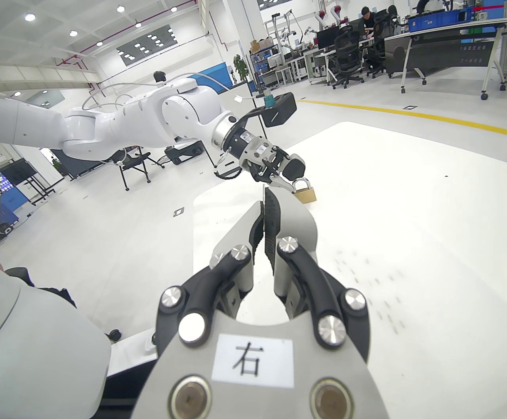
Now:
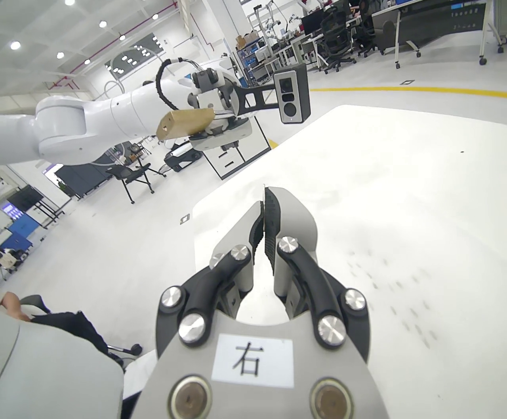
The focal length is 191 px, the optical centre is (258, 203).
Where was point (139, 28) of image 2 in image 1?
[156, 18]
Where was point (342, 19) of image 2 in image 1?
[356, 39]
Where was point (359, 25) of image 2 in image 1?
[371, 46]
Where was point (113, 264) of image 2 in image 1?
[100, 249]
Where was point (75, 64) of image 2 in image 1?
[87, 44]
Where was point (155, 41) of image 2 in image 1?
[170, 33]
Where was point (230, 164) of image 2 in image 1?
[231, 163]
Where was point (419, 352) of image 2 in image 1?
[389, 337]
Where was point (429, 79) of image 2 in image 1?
[430, 107]
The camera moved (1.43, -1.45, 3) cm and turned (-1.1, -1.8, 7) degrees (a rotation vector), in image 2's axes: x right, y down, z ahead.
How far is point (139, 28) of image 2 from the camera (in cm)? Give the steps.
Match in image 1: (156, 18)
Lens distortion: too large to triangulate
Estimated depth ~ 454.3 cm
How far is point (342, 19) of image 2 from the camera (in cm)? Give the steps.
Match in image 1: (356, 39)
Lens distortion: too large to triangulate
Estimated depth ~ 304.5 cm
